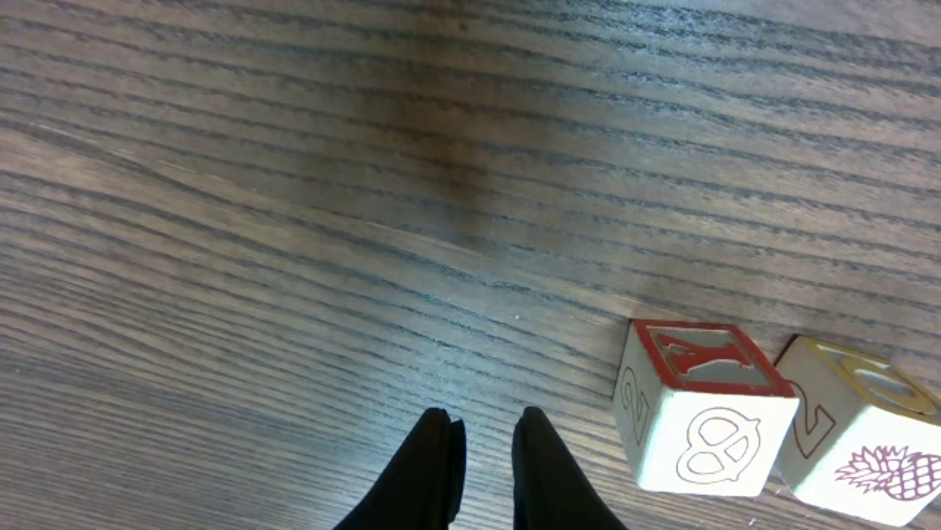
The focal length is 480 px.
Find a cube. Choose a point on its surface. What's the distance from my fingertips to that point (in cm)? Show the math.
Where the fingertips would meet: pixel (467, 435), depth ≈ 9.5 cm
Cube: pixel (703, 396), depth ≈ 10.2 cm
Forward = object depth − fingertip depth = 10.2 − 9.5 = 0.7 cm
Right of the fingertips ≈ 5.1 cm
Down from the fingertips ≈ -0.6 cm
Total distance = √(forward² + right² + down²) = √(0.7² + 5.1² + (-0.6)²) = 5.2 cm
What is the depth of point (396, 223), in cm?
12.1
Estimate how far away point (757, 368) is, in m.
0.111
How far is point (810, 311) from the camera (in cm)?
12.6
